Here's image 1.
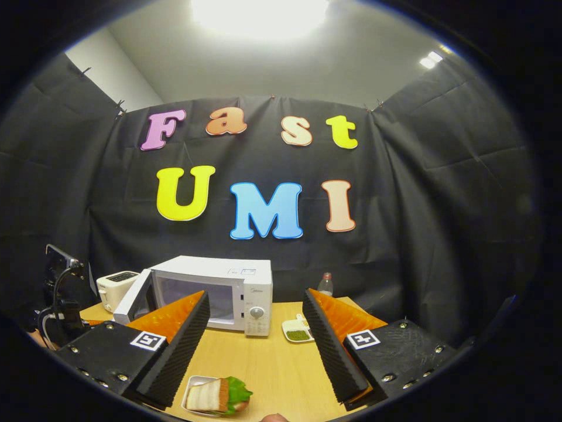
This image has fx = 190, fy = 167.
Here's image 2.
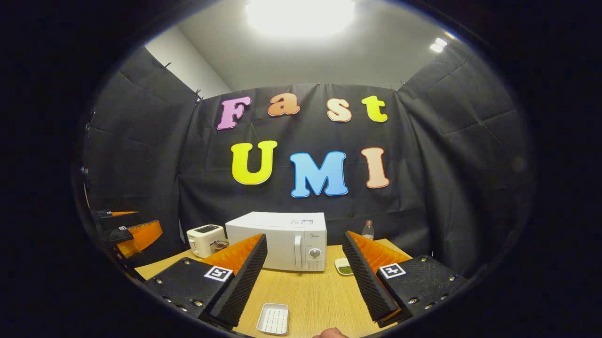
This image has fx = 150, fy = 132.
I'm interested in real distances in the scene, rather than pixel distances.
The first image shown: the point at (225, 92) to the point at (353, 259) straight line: 251.1cm
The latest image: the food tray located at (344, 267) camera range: 49.6cm
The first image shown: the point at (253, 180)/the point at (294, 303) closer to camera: the point at (294, 303)
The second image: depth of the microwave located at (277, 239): 51.1cm
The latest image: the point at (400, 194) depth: 83.2cm
